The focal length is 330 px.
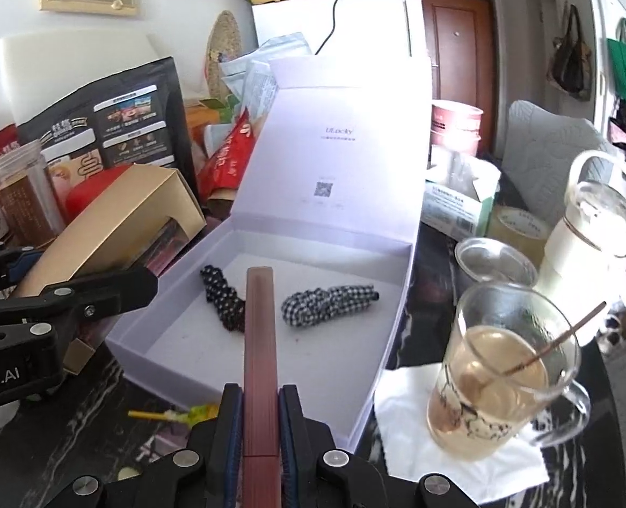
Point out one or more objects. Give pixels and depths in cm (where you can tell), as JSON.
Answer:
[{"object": "napkin", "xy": [455, 455], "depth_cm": 19.2}, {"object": "lollipop", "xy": [181, 414]}, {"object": "kettle", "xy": [595, 230]}, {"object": "glass mug", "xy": [504, 385]}, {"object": "open gift box", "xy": [385, 316], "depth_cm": 31.9}]

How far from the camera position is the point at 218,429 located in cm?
7.9

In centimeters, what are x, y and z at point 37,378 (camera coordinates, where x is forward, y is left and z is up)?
(6.4, 7.6, -3.3)

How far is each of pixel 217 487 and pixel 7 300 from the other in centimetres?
9.1

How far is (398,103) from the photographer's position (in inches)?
15.47

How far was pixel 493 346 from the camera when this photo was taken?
189 millimetres

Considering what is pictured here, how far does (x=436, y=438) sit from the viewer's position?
0.202m

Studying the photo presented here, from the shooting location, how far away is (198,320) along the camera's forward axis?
32.2 cm

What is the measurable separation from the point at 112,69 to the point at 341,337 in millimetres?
597

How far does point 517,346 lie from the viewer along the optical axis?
7.30 inches

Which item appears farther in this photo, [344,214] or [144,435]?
[344,214]

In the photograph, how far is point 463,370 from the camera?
160 mm

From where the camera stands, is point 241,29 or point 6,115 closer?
point 6,115

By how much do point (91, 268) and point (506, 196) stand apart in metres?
0.715

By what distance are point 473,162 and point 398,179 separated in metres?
0.141

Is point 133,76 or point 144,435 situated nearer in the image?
point 144,435

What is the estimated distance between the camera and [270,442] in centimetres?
9.3

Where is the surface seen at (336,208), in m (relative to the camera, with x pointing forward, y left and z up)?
(0.362, -0.026, 0.050)
